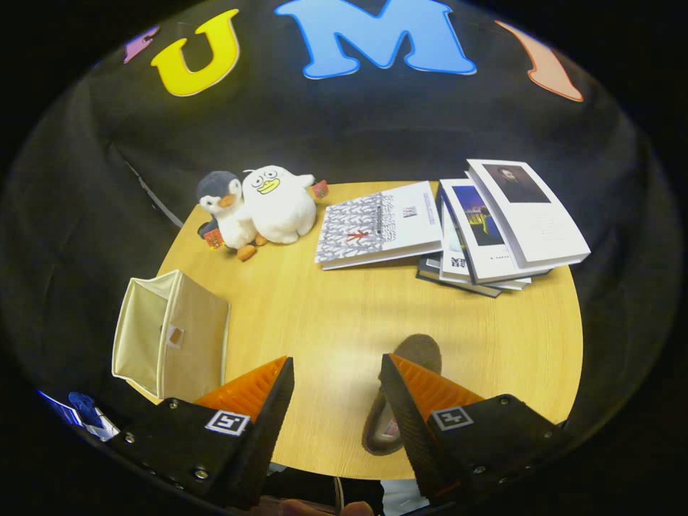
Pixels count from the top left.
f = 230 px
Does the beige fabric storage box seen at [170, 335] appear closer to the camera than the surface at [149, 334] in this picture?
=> Yes
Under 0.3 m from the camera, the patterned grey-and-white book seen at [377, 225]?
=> No
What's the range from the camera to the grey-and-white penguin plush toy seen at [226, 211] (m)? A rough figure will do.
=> Approx. 0.43 m
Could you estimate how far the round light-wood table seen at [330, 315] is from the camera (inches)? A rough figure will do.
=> Approx. 16 in
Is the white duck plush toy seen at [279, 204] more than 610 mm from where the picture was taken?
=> No
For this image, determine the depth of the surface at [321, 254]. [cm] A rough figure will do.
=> Approx. 44 cm
